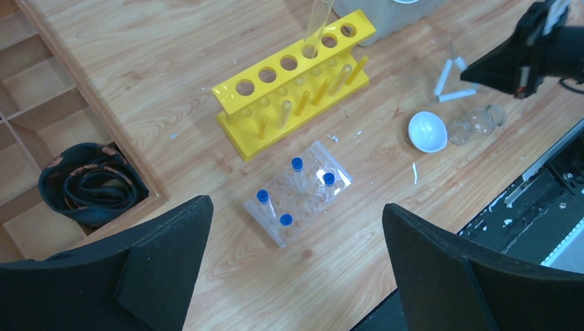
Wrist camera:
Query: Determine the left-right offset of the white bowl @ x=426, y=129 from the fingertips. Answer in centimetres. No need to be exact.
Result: right by 20 centimetres
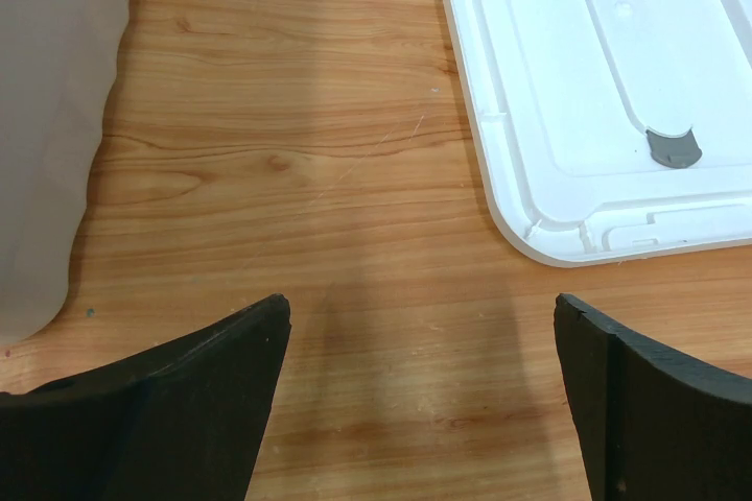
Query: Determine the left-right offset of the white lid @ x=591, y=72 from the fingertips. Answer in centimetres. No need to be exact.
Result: right by 9 centimetres
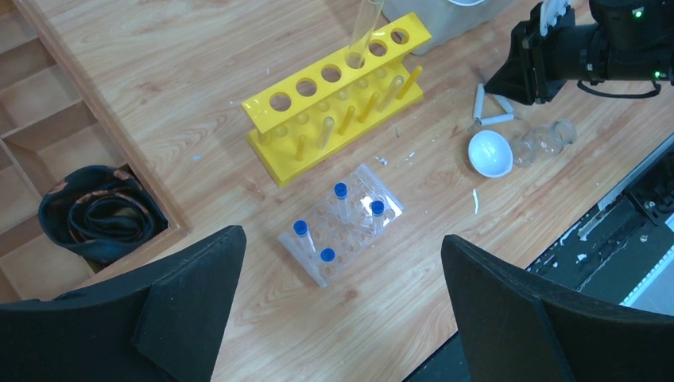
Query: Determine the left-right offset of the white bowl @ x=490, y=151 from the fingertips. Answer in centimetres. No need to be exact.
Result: right by 19 centimetres
